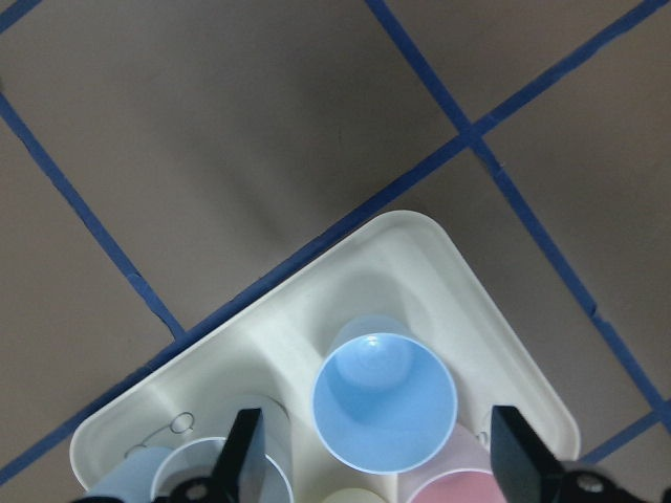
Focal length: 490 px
| L/R offset from the jaws to the cup at (383, 392) | 1.7 centimeters to the right |
| the cup at (383, 392) offset from the fingertips along pointing direction | 16.8 centimeters |
